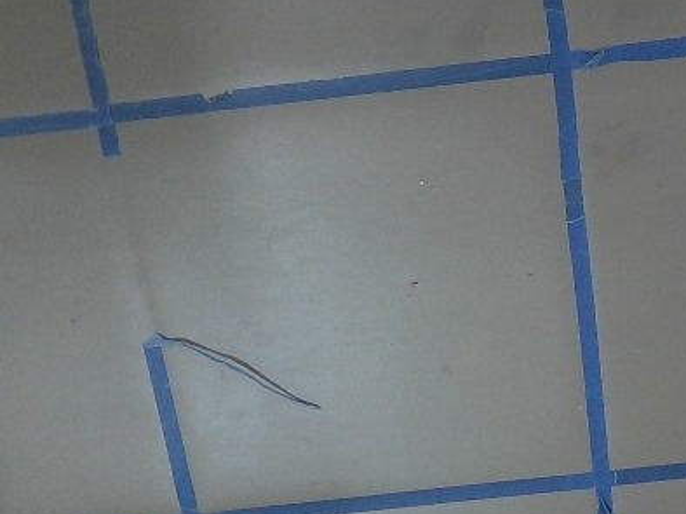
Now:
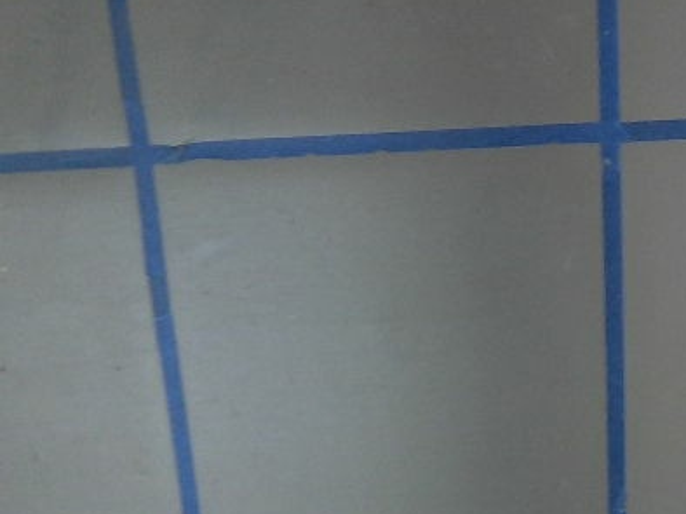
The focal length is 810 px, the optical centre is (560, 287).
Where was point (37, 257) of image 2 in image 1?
[455, 170]
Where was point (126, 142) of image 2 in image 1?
[546, 49]
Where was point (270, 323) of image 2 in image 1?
[679, 219]
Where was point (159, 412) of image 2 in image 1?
[567, 315]
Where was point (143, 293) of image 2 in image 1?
[557, 199]
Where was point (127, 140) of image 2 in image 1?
[547, 48]
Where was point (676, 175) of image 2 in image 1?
out of view
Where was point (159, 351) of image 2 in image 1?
[570, 255]
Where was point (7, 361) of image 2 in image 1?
[421, 276]
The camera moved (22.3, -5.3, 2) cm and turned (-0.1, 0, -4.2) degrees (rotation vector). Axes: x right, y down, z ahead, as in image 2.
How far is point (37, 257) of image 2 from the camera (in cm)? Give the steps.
Match in image 1: (455, 170)
Lens distortion: small
With the camera's turn undone = (455, 170) rotated by (0.1, 0, 4.2) degrees = (464, 161)
Shift in x = 464 - 37 = 427 px
Pixels from centre = 464 - 560 = -96 px
Depth = (focal length * move right - pixels from centre * move ahead) / shift = (810 * 22.3 - (-96) * 2) / 427 = (18063 - (-192)) / 427 = 18255 / 427 = 42.8 cm
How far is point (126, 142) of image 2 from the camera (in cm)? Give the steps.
Match in image 1: (546, 49)
Lens distortion: small
With the camera's turn undone = (546, 49) rotated by (0.1, 0, 4.2) degrees = (564, 47)
Shift in x = 564 - 126 = 438 px
Pixels from centre = 564 - 560 = 4 px
Depth = (focal length * move right - pixels from centre * move ahead) / shift = (810 * 22.3 - 4 * 2) / 438 = (18063 - 8) / 438 = 18055 / 438 = 41.2 cm
